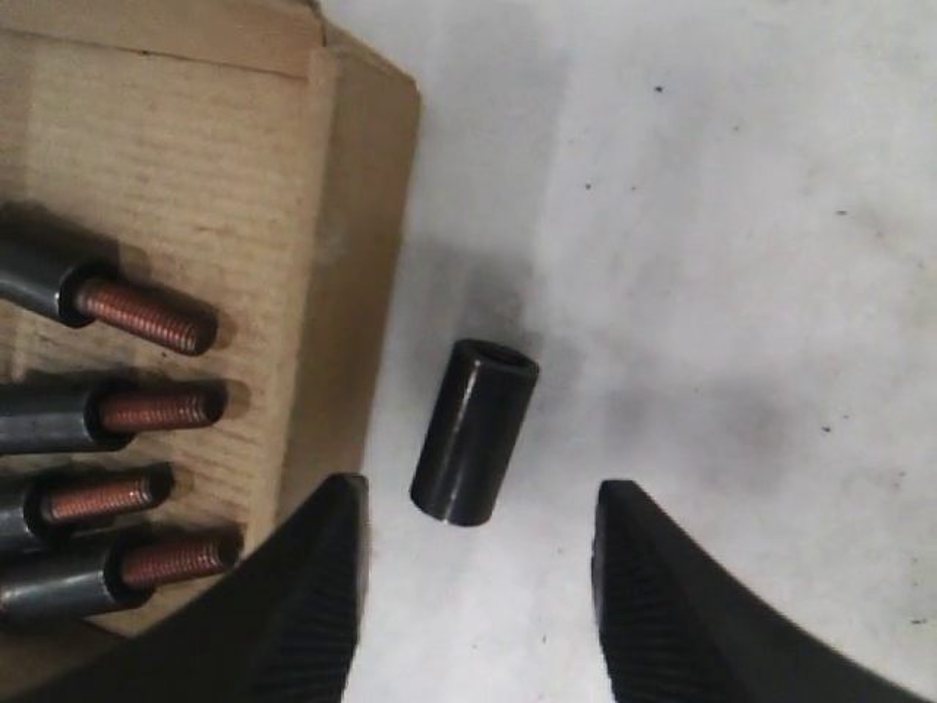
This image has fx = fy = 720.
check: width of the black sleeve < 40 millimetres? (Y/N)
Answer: Y
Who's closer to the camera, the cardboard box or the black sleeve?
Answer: the black sleeve
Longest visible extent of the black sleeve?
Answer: 36 millimetres
